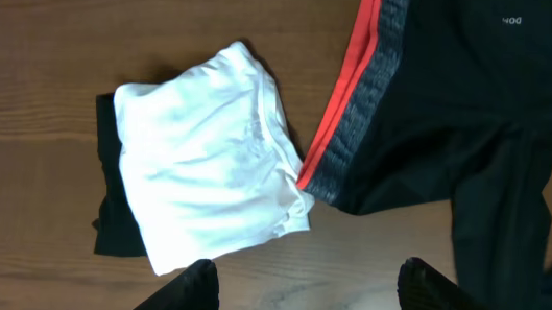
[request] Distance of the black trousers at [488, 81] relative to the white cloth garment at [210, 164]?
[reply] 0.35 m
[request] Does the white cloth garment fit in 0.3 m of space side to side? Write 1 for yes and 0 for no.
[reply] 1
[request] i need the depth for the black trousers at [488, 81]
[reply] 0.42 m
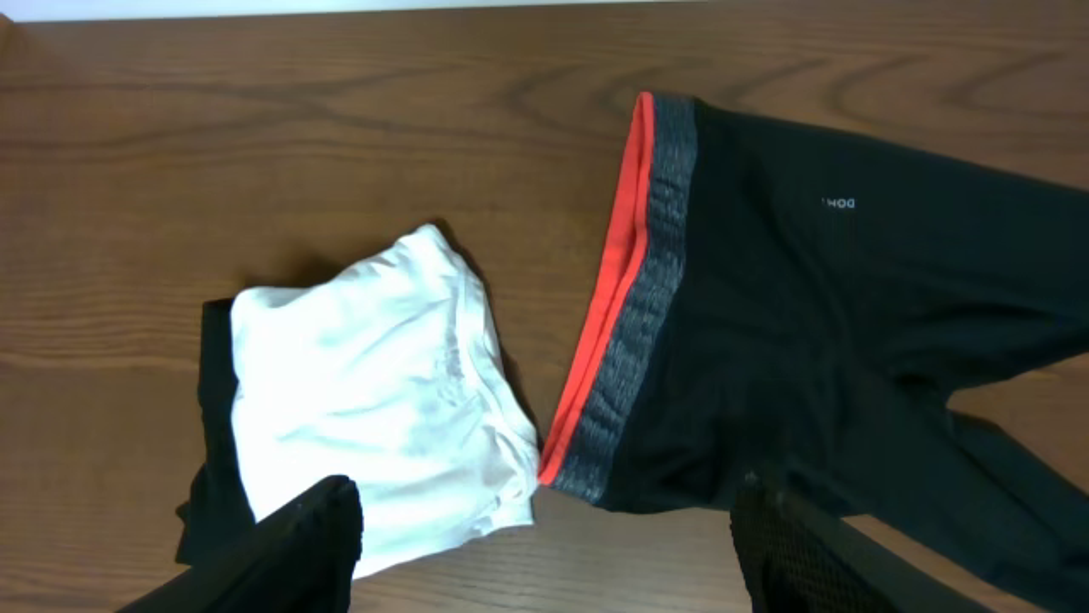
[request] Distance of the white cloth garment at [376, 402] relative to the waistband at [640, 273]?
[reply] 0.23 m
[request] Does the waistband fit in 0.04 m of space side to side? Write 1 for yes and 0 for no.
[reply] 0
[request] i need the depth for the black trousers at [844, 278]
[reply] 0.45 m
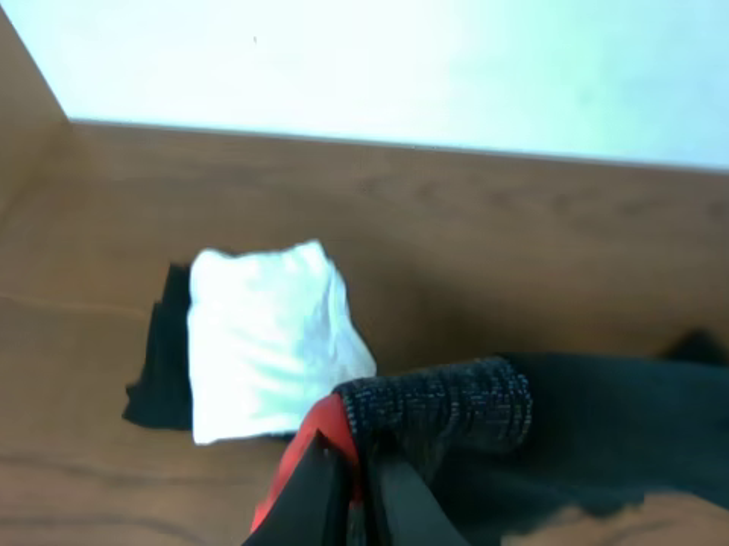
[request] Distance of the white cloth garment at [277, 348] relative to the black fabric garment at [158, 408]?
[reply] 0.14 m
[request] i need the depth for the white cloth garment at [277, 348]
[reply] 0.53 m
